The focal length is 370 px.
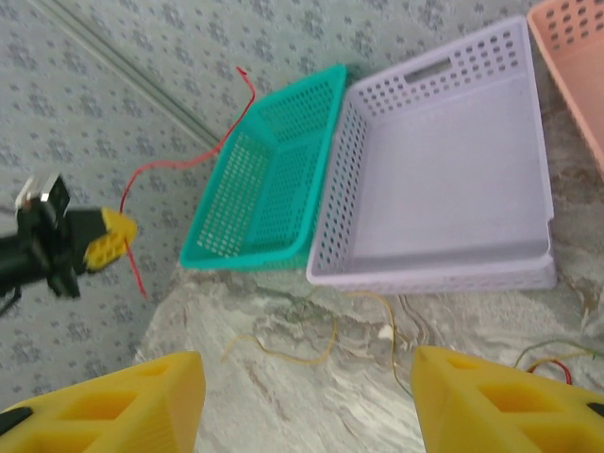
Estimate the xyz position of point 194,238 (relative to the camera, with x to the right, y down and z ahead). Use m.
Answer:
(-0.179, 0.019, 0.610)

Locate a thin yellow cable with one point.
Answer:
[282,354]

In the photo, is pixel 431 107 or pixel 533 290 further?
pixel 431 107

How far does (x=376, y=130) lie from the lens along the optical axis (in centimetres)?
61.4

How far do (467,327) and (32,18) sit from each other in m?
0.886

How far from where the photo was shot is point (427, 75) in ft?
1.742

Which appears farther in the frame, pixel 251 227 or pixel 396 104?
pixel 251 227

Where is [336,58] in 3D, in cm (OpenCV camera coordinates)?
(5.8, -29.3, 63.7)

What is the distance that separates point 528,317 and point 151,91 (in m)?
0.838

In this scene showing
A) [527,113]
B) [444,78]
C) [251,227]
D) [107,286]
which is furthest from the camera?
[107,286]

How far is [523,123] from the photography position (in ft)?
1.489

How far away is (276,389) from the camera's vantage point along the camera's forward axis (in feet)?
1.593

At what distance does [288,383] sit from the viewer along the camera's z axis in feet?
1.573

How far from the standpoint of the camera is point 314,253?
1.481ft

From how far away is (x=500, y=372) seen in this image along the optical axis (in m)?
0.075

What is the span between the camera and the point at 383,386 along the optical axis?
15.90 inches

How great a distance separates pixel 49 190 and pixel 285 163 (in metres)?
0.419

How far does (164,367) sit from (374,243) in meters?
0.442
